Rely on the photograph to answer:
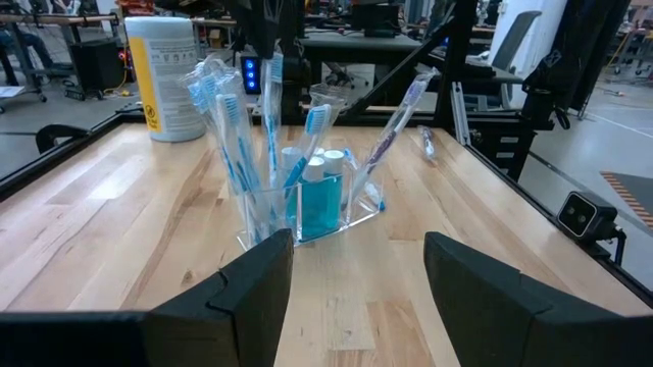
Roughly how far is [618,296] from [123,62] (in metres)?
4.523

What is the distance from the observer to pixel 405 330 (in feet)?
0.948

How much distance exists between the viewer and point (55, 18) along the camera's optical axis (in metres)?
3.354

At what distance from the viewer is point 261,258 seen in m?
0.084

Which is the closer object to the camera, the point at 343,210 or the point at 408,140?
the point at 343,210

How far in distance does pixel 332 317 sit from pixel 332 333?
17 millimetres

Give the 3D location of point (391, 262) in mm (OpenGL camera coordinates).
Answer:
(69, -85, -368)

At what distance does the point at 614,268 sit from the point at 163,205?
55.9 centimetres

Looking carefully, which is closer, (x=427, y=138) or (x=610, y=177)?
(x=427, y=138)

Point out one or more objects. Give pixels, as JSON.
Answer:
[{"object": "clear holder", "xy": [305, 208]}]

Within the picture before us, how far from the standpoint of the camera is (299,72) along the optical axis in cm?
72.1

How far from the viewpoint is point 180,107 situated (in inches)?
24.55

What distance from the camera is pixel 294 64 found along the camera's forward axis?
0.707 m

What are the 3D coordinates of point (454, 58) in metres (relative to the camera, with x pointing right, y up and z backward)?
(0.285, 0.291, -0.747)

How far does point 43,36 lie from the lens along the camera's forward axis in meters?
3.681

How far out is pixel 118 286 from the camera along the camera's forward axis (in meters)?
0.321

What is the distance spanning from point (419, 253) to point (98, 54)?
4.189 meters

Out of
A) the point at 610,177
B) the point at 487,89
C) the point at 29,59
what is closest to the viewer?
the point at 487,89
